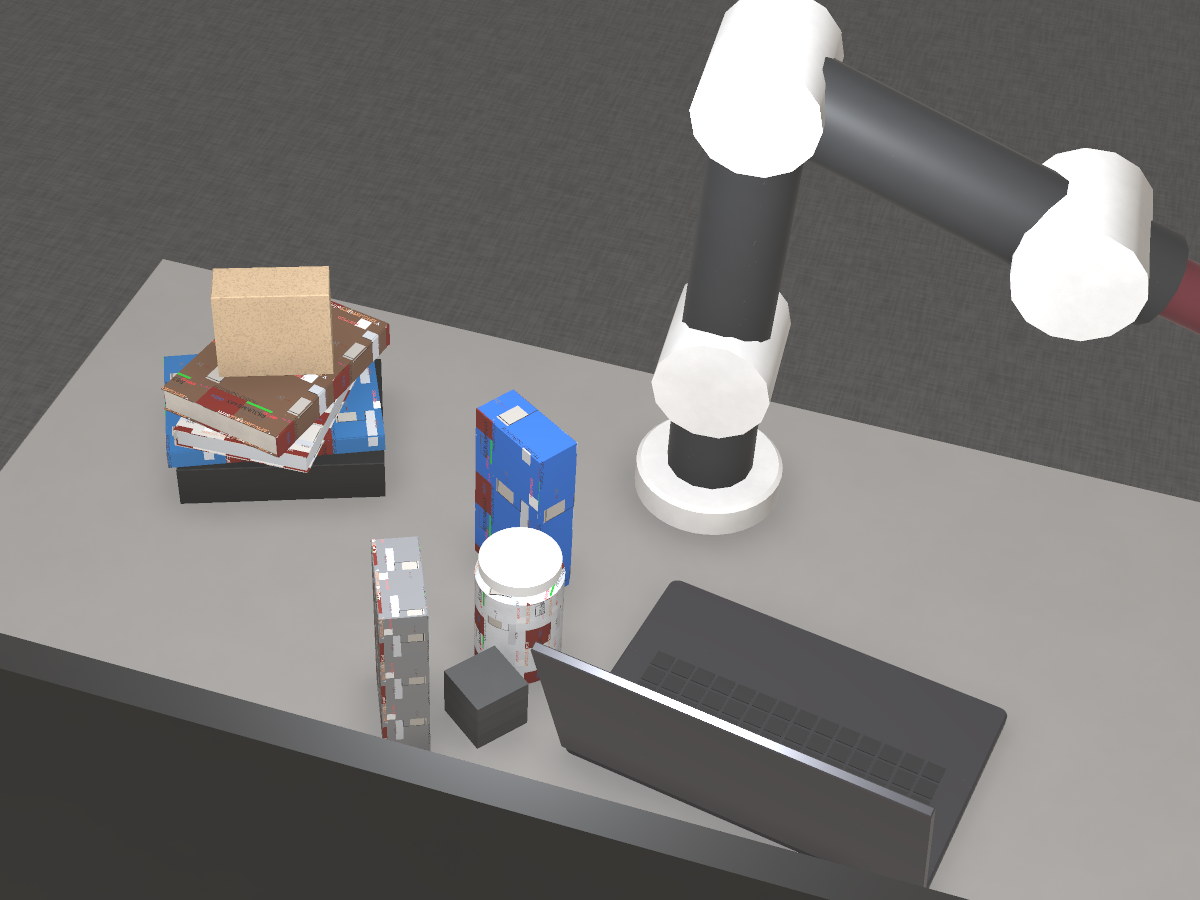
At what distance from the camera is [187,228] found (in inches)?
135.36

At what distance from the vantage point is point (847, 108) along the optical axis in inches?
61.61

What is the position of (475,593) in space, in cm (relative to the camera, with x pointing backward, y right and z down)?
(-168.4, -10.3, 11.9)

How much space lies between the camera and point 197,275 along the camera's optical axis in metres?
2.111

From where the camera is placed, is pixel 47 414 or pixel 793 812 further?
pixel 47 414

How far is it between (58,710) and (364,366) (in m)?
0.938

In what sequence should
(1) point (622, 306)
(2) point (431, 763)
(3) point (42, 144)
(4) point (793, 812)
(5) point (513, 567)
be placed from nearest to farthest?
(2) point (431, 763), (4) point (793, 812), (5) point (513, 567), (1) point (622, 306), (3) point (42, 144)

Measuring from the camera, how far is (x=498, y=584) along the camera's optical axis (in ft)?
5.403

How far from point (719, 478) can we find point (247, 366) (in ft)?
1.444

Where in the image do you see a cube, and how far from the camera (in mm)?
(485,696), 1653 mm

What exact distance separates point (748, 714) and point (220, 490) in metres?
0.532

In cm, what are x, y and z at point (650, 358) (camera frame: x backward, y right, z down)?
(-324.8, 8.1, -14.7)

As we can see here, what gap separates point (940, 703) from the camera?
172.0cm

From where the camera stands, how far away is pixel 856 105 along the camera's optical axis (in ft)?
5.136

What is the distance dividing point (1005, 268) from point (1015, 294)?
76.47 inches

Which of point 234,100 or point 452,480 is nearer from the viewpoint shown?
point 452,480

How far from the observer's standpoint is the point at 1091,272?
60.59 inches

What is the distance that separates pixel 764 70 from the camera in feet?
5.041
